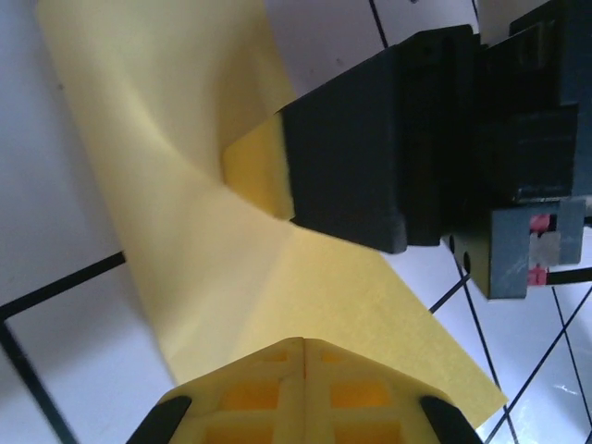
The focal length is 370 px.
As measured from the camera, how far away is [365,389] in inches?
2.85

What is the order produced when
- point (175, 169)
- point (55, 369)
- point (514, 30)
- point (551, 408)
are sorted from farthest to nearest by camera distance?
point (551, 408) → point (175, 169) → point (55, 369) → point (514, 30)

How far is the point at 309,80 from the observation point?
16.6cm

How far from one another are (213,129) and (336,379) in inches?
4.09

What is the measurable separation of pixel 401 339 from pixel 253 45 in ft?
0.442

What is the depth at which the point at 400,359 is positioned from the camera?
143 mm

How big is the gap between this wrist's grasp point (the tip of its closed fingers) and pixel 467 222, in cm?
5.8

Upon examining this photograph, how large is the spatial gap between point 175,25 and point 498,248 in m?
0.131

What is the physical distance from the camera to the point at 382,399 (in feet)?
0.227

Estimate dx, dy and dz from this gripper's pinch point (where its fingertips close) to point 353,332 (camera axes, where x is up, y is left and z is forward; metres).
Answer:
(-0.012, -0.024, 0.062)

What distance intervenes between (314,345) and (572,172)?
66mm

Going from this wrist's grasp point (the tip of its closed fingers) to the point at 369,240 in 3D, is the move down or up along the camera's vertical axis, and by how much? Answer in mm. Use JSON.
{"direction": "up", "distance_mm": 29}

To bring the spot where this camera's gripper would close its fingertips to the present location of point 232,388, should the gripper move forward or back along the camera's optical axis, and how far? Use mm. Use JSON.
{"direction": "back", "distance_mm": 23}

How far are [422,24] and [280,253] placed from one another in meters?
0.162

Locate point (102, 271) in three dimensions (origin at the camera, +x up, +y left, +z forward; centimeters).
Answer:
(-1.5, 6.2, 11.8)

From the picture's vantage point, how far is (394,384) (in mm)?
68

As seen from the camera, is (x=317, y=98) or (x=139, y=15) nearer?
(x=317, y=98)

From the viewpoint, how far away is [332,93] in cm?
10.1

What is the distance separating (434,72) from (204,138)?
8.2 centimetres

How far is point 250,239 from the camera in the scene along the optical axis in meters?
0.146

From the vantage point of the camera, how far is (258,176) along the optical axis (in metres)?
0.119

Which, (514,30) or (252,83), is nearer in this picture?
(514,30)

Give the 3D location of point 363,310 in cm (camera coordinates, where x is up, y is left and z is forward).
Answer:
(-3.8, -3.0, 16.0)

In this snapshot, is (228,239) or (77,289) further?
(228,239)

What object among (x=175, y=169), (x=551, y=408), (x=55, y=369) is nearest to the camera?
(x=55, y=369)

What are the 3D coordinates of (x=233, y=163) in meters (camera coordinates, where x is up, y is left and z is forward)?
(0.022, 0.022, 0.131)

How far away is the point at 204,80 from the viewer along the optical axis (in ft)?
0.457
